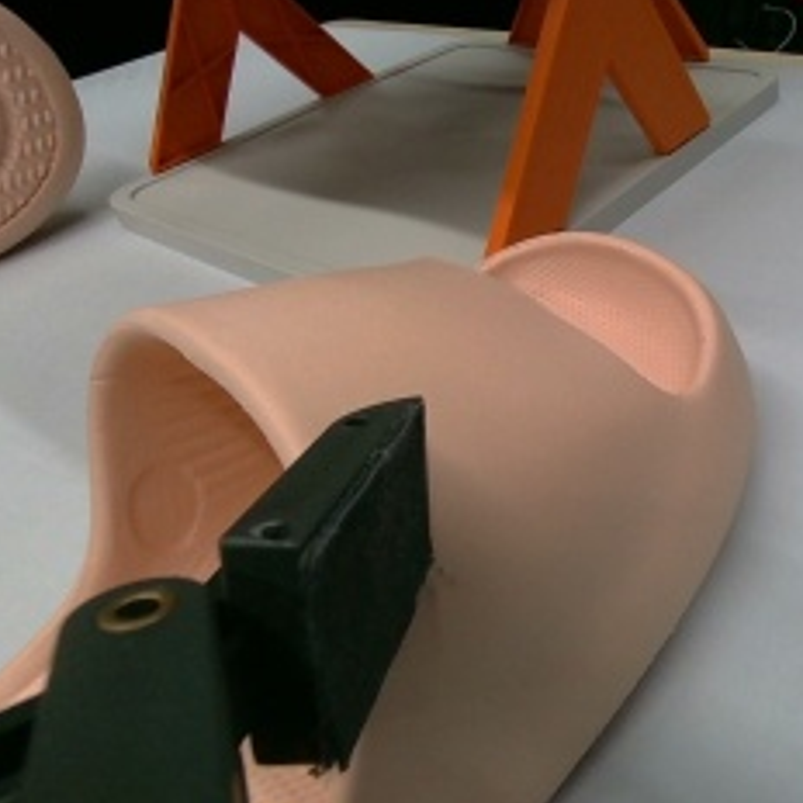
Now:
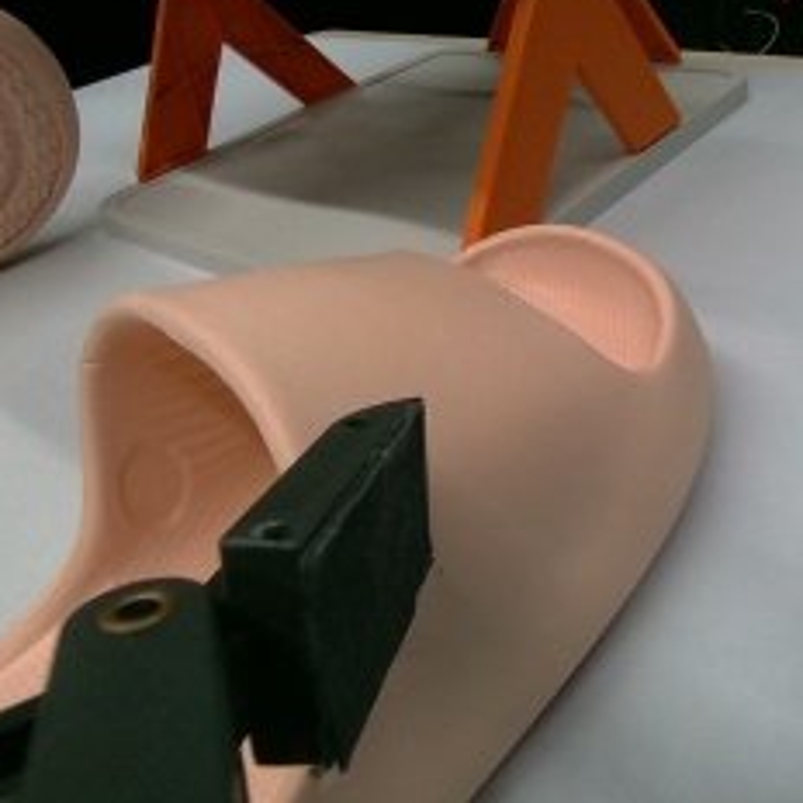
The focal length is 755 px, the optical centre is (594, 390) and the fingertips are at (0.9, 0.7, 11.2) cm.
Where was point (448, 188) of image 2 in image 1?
[472, 188]
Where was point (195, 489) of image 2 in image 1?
[209, 511]
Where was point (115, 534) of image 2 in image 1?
[126, 557]
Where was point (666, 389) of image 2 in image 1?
[708, 413]
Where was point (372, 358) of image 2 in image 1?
[393, 376]
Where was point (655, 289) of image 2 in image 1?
[695, 303]
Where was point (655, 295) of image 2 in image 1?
[695, 311]
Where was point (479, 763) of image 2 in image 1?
out of view
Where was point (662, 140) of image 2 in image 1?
[692, 141]
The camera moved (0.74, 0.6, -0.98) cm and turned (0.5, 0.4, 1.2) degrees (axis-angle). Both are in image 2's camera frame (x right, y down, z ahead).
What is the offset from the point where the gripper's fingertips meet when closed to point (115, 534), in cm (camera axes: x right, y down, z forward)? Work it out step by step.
Same point in image 1: (126, 557)
Lens distortion: small
Corrected for the turn = (126, 557) rotated by (-0.5, -0.4, -1.2) degrees = (121, 575)
Shift in y = 575 - 534 = 41 px
Pixels from centre = 575 - 390 = 185 px
Depth = (focal length × move down - pixels from centre × move ahead) / shift = (755 × 0.6 - 185 × (-0.98)) / 41 = (453 - (-181.3)) / 41 = 634.3 / 41 = 15.5 cm
Right of the camera = (x - centre x) × depth / focal length = (115 - 594) × 15.5 / 755 = -9.8 cm
Down from the camera = (y - centre y) × depth / focal length = (534 - 390) × 15.5 / 755 = 3.0 cm
From the fingertips = (right, down, depth) - fingertips = (-9.8, 3.0, 15.5) - (0.9, 0.7, 11.2) = (-10.7, 2.3, 4.3) cm
Between the fingers? no
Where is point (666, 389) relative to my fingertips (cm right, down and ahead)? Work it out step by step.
Same point in image 1: (708, 413)
Lens distortion: small
Corrected for the turn = (708, 413) rotated by (-0.5, -0.4, -1.2) degrees = (703, 417)
Shift in x = 703 - 666 = 37 px
Pixels from centre = 703 - 594 = 109 px
Depth = (focal length × move right - pixels from centre × move ahead) / shift = (755 × 0.74 - 109 × (-0.98)) / 37 = (558.7 - (-106.82)) / 37 = 665.52 / 37 = 18.0 cm
Right of the camera = (x - centre x) × depth / focal length = (666 - 594) × 18.0 / 755 = 1.7 cm
Down from the camera = (y - centre y) × depth / focal length = (389 - 390) × 18.0 / 755 = 0.0 cm
From the fingertips = (right, down, depth) - fingertips = (1.7, 0.0, 18.0) - (0.9, 0.7, 11.2) = (0.8, -0.7, 6.8) cm
Between the fingers? no
